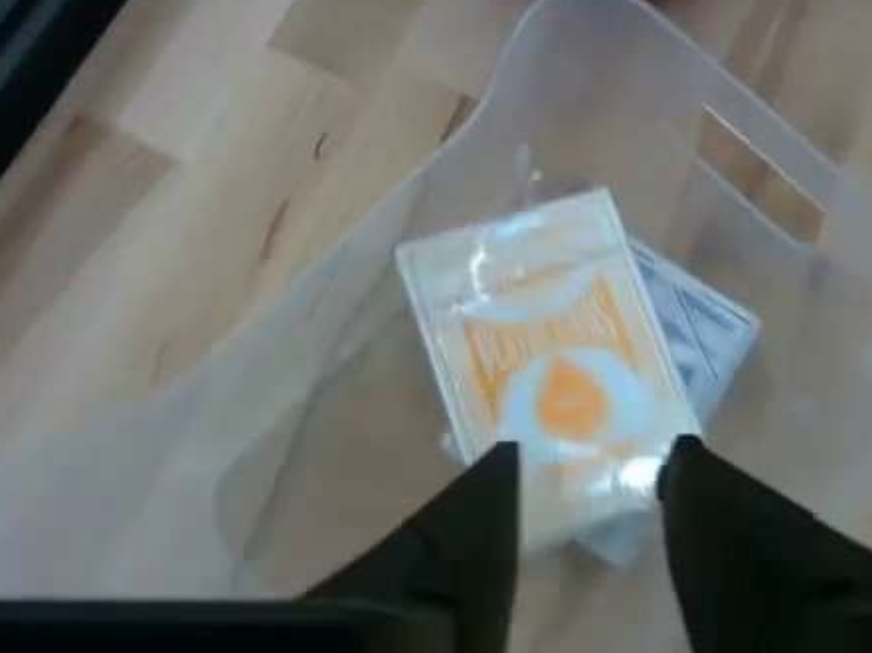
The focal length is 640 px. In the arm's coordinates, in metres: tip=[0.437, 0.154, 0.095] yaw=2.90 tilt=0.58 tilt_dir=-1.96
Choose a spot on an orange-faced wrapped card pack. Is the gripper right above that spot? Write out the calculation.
Orange-faced wrapped card pack: pixel (548, 367)
Spot straight below the gripper: (552, 476)
Gap right in the image ≈ -0.001 m
Gap up in the image ≈ 0.029 m
Image right, in the arm's axes = (cos(yaw), sin(yaw)) = (cos(2.90), sin(2.90)) = (-0.971, 0.239)
Image up, in the arm's axes = (-sin(yaw), cos(yaw)) = (-0.239, -0.971)
Move = gap right · image right + gap up · image up = -0.001 · (-0.971, 0.239) + 0.029 · (-0.239, -0.971) = (-0.006, -0.028) m
New position = tip + move = (0.437, 0.154) + (-0.006, -0.028) = (0.431, 0.126) m
Length of the move = √((-0.006)² + (-0.028)²) = 0.029 m
Lined up (within 0.02 m)? 0.029 ≥ 0.02, so no
